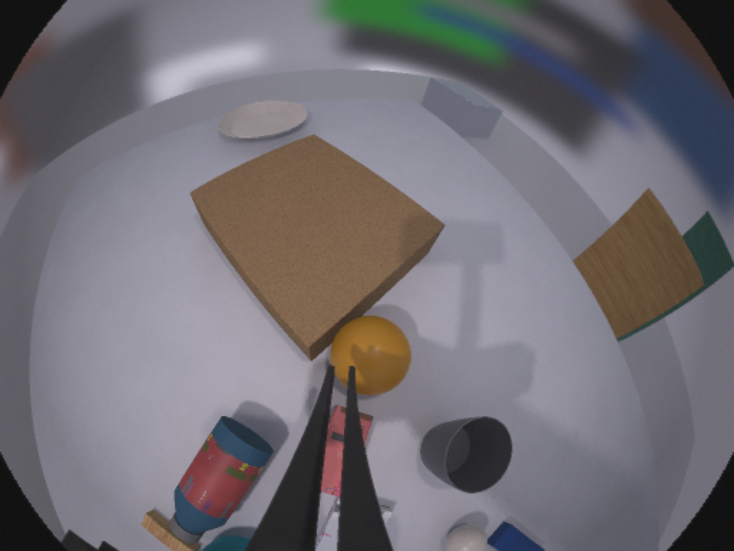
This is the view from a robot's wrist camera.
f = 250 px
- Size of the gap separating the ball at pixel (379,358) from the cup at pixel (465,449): 55mm
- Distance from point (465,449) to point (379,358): 146mm
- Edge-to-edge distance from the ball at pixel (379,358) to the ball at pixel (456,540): 163mm
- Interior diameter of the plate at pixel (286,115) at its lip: 178mm
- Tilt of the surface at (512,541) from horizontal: 0 deg
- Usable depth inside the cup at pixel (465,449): 59mm
